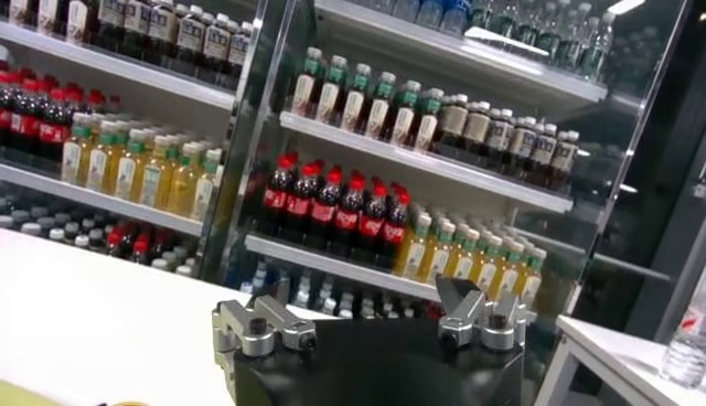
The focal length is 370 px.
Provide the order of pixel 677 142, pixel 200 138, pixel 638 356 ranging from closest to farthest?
pixel 638 356 → pixel 200 138 → pixel 677 142

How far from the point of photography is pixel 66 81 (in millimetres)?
1244

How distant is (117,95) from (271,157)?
67.8 centimetres

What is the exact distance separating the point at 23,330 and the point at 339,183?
77.8 centimetres

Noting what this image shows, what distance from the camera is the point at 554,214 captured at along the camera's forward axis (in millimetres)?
1144

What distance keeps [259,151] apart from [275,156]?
96 mm

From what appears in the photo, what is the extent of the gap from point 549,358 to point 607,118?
2.279ft

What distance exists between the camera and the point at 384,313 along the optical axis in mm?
1170

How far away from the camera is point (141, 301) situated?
427 millimetres

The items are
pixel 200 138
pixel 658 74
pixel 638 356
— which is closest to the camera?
pixel 638 356

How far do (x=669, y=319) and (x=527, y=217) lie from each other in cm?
112.3

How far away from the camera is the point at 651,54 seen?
94.8 centimetres

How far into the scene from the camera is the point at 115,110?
3.878ft

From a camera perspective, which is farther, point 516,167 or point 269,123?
point 516,167

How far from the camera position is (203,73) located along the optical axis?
39.43 inches

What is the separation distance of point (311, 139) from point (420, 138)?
412mm

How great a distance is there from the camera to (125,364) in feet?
1.077

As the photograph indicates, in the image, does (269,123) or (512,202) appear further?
(512,202)

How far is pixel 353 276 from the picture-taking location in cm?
102.5

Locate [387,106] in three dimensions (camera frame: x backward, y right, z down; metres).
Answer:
(-1.014, 0.085, -0.279)

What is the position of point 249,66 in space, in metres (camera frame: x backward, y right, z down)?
(-0.852, -0.251, -0.328)

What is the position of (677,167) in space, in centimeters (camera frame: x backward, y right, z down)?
(-182.1, 161.0, -20.2)
